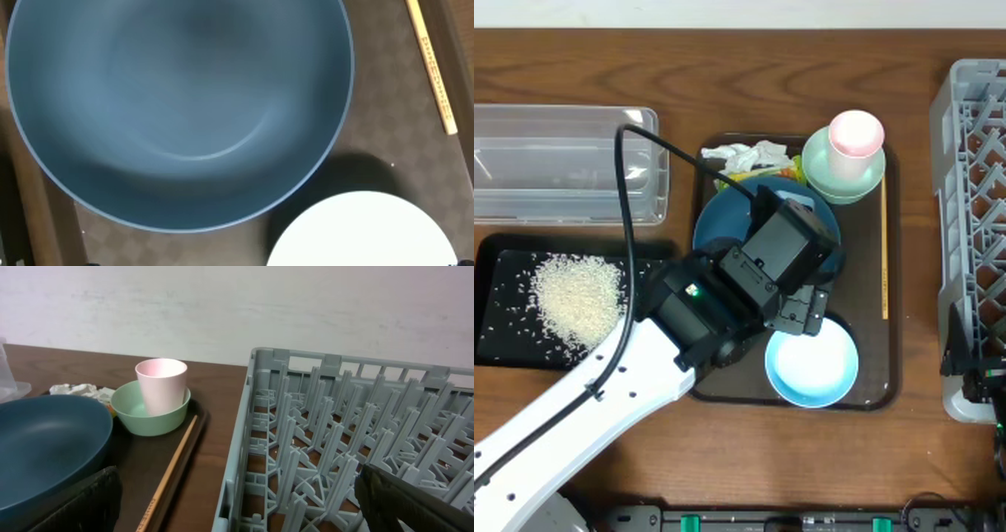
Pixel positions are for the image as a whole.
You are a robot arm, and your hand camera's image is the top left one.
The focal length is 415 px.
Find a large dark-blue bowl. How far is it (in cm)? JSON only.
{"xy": [178, 69], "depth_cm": 28.5}
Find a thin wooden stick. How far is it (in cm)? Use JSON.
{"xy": [416, 17], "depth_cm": 30.0}
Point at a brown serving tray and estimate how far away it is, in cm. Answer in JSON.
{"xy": [375, 99], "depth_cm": 29.7}
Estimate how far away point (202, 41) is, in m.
0.288
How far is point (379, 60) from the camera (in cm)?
29.9
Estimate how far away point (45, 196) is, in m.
0.271
